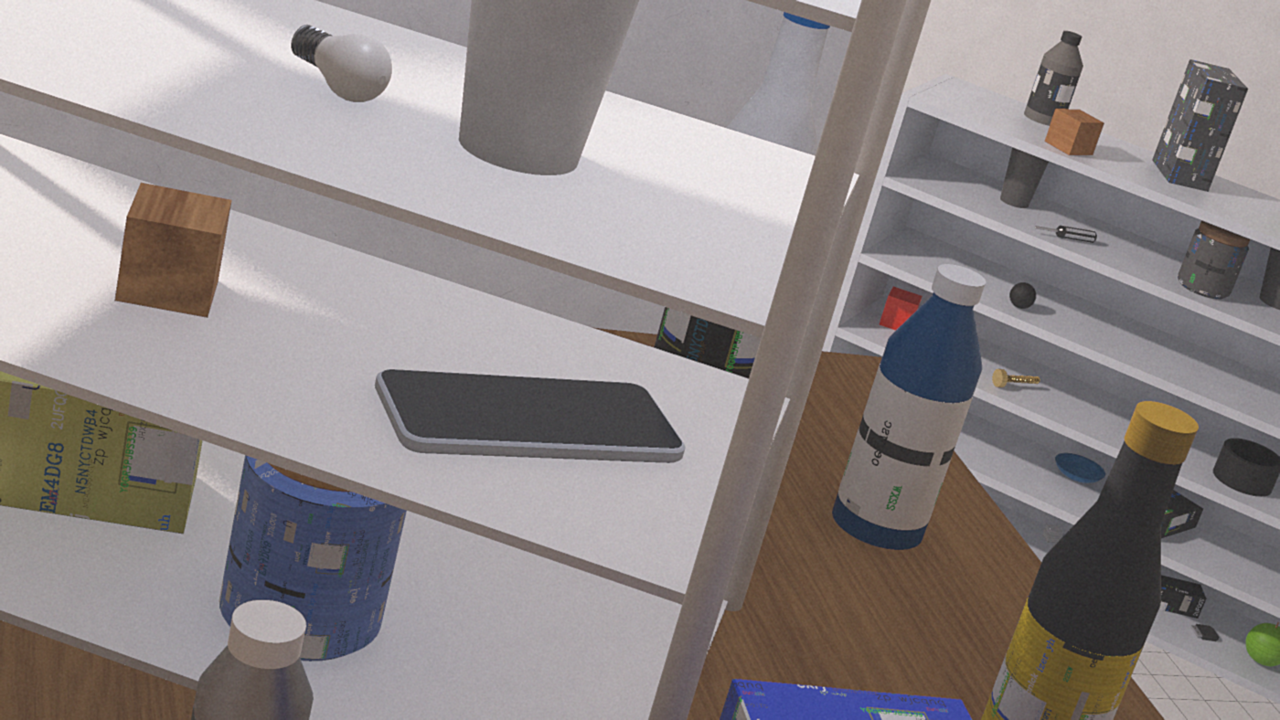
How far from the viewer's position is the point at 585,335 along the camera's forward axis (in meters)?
1.080

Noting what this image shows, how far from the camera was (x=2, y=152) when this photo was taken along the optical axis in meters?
1.112

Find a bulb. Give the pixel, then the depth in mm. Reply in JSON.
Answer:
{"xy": [346, 61], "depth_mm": 910}

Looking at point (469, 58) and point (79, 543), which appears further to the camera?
point (79, 543)

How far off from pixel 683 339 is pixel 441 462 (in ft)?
1.269

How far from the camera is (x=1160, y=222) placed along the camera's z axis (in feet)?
10.019

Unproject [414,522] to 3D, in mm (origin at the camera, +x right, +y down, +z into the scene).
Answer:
(-128, 92, 1120)

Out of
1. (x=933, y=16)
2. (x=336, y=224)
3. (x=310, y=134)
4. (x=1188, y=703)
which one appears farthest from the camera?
(x=933, y=16)

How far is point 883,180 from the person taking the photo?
9.955ft

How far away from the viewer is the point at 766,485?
109.3cm

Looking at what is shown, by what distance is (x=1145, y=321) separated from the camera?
310.8 cm

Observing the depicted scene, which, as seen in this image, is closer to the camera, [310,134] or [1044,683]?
[310,134]

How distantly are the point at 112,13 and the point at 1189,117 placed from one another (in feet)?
7.172

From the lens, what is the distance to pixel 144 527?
1048 mm

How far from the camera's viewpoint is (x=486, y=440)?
3.044 ft

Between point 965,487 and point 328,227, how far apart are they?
52.6 cm

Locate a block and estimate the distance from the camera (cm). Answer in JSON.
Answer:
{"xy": [172, 249], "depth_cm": 97.2}

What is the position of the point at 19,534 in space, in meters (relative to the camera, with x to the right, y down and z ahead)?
(-0.319, 0.089, 1.016)

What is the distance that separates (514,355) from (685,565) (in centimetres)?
19.7
